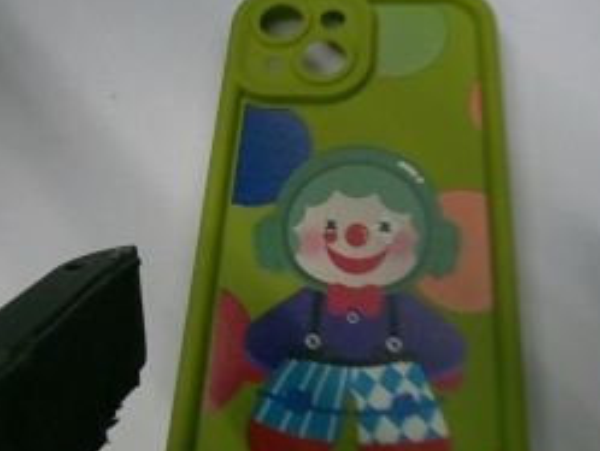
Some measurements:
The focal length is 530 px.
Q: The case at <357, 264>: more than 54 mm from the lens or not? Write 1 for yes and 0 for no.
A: 1
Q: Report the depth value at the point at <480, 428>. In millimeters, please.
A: About 105 mm.
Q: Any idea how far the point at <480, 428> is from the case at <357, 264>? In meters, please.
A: About 0.044 m.
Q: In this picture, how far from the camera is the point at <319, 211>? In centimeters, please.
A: About 12.8 cm.
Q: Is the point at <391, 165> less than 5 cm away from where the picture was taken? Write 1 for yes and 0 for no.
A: 0
